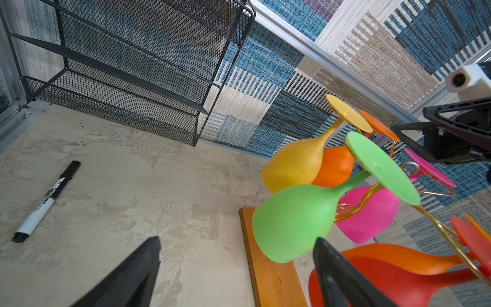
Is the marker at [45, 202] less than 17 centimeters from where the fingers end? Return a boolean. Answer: False
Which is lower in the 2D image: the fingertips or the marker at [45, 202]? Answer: The fingertips
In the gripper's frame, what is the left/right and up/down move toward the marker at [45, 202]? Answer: Left 31.6 centimeters, down 11.7 centimeters
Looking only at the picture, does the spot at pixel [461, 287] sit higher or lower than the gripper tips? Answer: Lower
